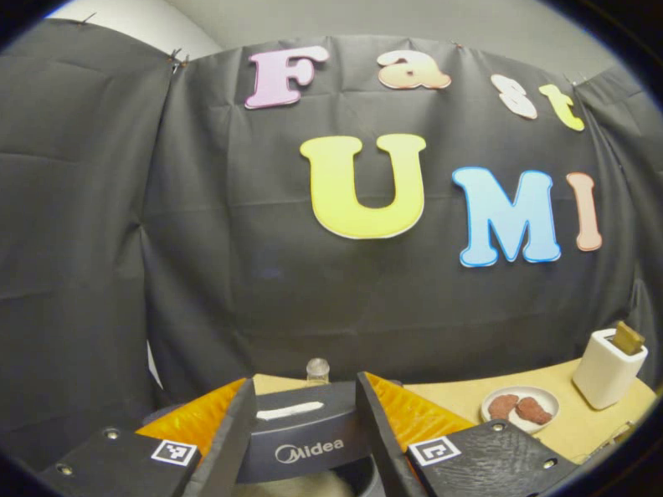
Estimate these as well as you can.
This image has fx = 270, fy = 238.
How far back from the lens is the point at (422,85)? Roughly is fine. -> 28 inches
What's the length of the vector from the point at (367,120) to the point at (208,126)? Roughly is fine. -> 21 inches
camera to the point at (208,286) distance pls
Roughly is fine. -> 29 inches
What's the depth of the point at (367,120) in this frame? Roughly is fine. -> 29 inches
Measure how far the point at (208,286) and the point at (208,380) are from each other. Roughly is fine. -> 16 inches
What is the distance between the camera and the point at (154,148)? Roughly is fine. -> 30 inches
